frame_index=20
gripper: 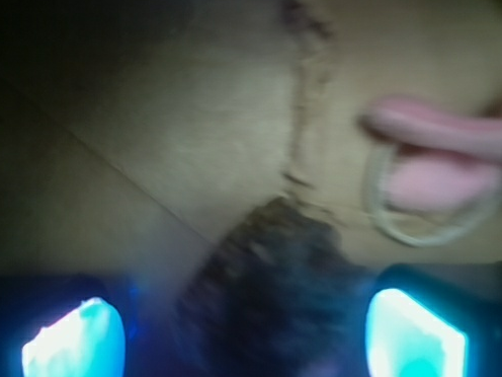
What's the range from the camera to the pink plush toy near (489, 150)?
7.1 centimeters
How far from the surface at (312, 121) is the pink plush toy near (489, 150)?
3.8 centimeters
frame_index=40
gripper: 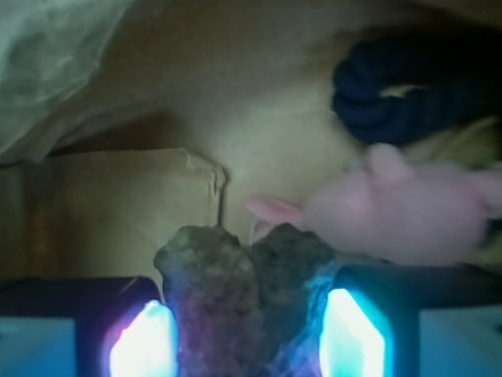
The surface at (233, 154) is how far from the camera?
15.9 centimeters
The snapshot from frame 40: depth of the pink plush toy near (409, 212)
11.3 centimeters
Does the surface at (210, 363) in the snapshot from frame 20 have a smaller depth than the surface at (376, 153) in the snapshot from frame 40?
Yes
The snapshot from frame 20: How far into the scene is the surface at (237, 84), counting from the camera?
7.6 centimeters
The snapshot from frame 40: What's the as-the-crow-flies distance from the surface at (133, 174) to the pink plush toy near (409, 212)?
12.4 centimeters
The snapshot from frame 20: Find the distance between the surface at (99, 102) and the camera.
7.3 centimeters
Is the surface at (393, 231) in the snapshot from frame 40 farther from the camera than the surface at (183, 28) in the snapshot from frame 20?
Yes
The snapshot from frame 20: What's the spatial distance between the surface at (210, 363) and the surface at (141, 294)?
2.3 centimeters
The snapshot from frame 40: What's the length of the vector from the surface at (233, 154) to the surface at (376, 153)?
6.5 centimeters
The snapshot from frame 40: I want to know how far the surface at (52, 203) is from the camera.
17.2 centimeters
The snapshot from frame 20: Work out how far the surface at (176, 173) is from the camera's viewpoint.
7.5 centimeters
